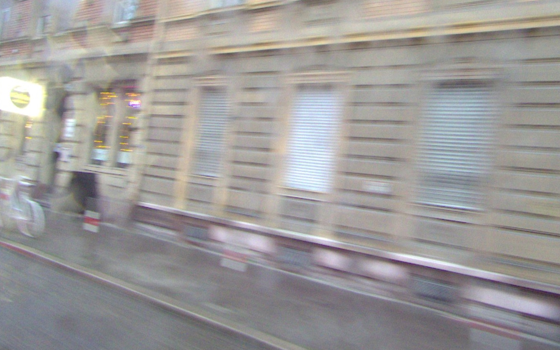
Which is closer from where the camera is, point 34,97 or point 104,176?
point 104,176

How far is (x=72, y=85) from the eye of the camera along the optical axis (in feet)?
40.4

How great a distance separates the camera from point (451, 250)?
5.87 meters

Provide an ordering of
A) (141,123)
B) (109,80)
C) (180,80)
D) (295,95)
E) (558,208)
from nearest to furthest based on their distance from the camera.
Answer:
(558,208), (295,95), (180,80), (141,123), (109,80)

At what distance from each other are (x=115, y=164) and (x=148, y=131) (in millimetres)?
1985

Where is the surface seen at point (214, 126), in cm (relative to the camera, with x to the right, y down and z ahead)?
(-143, -104, 923)

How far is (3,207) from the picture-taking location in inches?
332

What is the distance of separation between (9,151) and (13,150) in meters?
0.13

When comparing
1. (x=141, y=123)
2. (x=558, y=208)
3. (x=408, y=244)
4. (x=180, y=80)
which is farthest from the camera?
(x=141, y=123)

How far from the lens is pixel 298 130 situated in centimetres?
792

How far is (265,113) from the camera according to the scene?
813cm

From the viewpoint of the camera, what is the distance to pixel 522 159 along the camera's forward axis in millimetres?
5383

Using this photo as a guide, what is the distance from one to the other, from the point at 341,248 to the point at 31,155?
11.1m

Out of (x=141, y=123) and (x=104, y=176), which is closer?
(x=141, y=123)

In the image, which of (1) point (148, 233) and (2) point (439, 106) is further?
(1) point (148, 233)

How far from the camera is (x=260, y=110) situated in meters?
8.23

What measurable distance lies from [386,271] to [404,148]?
195cm

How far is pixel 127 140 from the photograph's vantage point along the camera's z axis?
11.5 metres

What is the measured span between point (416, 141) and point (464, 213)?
132cm

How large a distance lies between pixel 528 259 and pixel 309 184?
12.6 feet

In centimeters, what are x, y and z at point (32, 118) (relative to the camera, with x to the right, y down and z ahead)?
(-770, -168, 1357)

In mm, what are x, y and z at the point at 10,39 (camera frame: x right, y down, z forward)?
(-9190, -4471, 15074)

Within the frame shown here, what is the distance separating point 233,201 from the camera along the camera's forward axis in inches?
330
